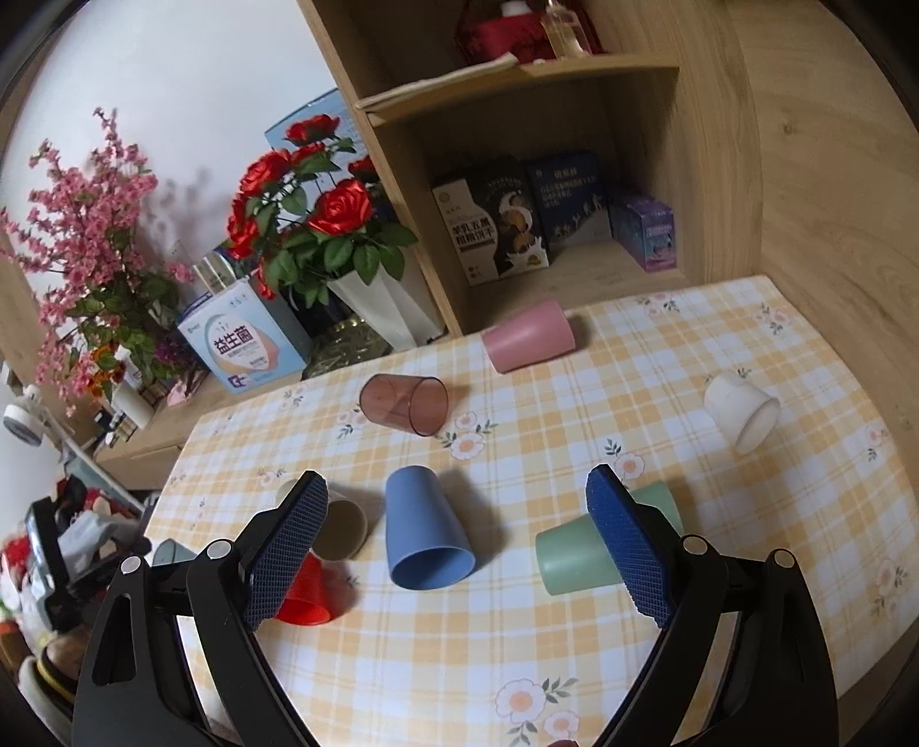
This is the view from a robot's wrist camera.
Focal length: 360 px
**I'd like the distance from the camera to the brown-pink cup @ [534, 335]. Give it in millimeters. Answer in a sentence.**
The camera is separated from the brown-pink cup @ [534, 335] by 418 mm.

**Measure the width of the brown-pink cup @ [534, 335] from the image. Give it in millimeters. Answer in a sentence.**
To grasp the brown-pink cup @ [534, 335], the gripper must open about 65 mm.

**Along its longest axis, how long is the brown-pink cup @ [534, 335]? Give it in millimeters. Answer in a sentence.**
Lengthwise, the brown-pink cup @ [534, 335] comes in at around 106 mm.

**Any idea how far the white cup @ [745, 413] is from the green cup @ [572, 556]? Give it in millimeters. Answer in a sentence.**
distance from the white cup @ [745, 413] to the green cup @ [572, 556] is roughly 200 mm

